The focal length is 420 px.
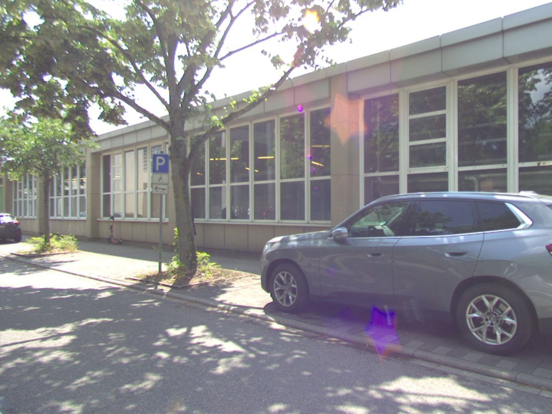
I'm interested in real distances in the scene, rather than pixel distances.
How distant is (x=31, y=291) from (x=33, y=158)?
7848 millimetres

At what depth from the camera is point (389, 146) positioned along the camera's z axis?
957 centimetres

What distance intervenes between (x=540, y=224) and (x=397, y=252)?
1498mm

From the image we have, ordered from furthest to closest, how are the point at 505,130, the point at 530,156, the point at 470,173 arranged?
the point at 470,173, the point at 505,130, the point at 530,156

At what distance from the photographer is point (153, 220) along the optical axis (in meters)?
17.5

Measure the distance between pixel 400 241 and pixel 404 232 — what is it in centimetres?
13

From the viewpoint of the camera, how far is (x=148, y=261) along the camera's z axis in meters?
12.8

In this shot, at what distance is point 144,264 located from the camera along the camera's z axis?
482 inches

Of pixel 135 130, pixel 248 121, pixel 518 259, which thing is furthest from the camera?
pixel 135 130

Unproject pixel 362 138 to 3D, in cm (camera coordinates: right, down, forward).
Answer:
(213, -163, 1000)

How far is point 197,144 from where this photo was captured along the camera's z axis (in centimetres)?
893

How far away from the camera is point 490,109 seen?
825 cm

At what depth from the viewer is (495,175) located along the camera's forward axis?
26.7 feet

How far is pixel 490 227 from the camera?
4176 mm

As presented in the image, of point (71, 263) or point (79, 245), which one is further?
point (79, 245)

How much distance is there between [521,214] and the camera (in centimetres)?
401

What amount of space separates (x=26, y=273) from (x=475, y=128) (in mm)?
11654

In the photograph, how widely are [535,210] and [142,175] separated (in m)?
16.7

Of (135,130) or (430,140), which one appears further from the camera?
(135,130)

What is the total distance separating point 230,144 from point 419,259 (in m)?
10.1

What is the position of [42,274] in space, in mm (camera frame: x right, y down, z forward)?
(-5920, 1677, 11266)

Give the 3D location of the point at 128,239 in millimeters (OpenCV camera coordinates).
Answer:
(-6286, 1379, 18695)

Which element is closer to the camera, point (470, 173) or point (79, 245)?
point (470, 173)
